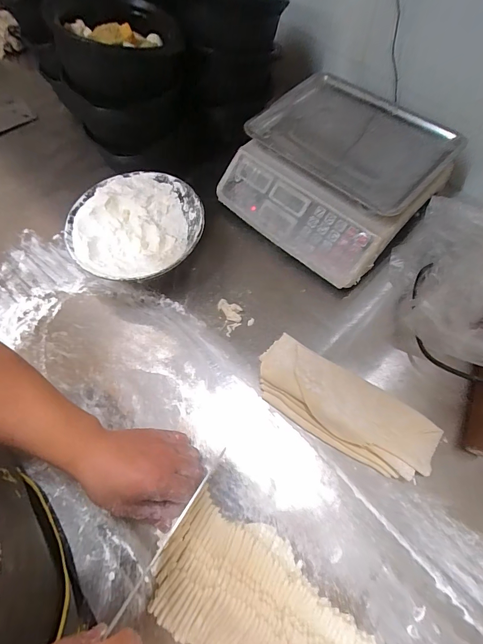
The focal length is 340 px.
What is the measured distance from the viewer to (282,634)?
32.8cm

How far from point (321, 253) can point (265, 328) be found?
0.458ft

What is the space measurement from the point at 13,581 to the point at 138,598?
0.494ft

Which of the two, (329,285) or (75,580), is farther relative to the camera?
(329,285)

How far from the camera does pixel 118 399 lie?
0.46 m

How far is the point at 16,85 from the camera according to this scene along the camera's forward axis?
0.80 meters

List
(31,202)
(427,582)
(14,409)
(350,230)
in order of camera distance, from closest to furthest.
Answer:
(14,409)
(427,582)
(350,230)
(31,202)

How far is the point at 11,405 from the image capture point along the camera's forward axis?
0.32 metres

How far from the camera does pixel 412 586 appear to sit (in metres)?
0.36

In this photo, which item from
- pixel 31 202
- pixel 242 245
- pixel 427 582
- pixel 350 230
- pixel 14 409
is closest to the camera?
pixel 14 409

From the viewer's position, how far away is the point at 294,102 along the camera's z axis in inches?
21.60

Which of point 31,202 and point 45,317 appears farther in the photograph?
point 31,202

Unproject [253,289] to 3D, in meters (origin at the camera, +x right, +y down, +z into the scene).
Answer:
(0.018, -0.050, 0.529)

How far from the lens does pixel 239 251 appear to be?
55.6 cm

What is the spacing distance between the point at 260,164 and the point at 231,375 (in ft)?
1.09

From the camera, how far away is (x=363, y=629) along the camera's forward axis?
34.2cm

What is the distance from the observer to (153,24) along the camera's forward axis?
51.8 cm

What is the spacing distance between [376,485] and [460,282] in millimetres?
253

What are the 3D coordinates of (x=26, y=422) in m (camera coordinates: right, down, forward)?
(-0.204, 0.096, 0.324)

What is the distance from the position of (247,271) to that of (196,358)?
0.16 metres

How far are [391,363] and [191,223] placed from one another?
1.194ft

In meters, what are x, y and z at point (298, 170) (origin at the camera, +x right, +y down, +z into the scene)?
(0.086, -0.228, 0.515)

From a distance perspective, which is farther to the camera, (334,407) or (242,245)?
(242,245)
